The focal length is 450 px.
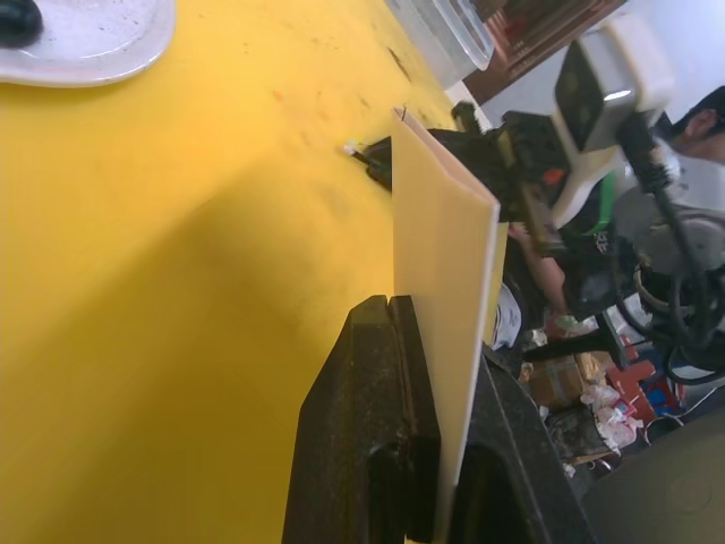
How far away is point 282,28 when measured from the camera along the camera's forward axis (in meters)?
0.220

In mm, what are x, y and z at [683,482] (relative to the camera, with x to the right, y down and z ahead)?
(153, 102, 208)

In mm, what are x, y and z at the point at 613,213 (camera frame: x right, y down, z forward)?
(153, -33, 270)

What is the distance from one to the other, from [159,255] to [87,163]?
2.7 cm

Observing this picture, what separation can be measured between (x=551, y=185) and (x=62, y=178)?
21.6cm

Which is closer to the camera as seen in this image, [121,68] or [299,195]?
[121,68]

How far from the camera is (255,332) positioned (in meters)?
0.121

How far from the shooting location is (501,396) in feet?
0.213

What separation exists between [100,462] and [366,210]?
5.71 inches

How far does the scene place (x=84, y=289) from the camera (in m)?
0.092

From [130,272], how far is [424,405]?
76 mm

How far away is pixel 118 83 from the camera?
0.411ft

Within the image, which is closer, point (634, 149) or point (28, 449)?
point (28, 449)

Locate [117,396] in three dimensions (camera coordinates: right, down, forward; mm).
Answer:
(-49, 26, 88)

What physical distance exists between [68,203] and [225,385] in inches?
2.14

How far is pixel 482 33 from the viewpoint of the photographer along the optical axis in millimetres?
504

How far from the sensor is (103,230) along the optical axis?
0.102 m

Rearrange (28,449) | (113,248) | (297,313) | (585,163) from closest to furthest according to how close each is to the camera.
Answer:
1. (28,449)
2. (113,248)
3. (297,313)
4. (585,163)

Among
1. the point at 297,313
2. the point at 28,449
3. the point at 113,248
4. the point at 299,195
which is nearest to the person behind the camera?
the point at 28,449

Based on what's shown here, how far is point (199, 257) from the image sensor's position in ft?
0.388

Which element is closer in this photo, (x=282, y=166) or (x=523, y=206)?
(x=282, y=166)

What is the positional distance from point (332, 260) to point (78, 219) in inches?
3.33

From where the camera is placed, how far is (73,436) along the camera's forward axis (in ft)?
0.259
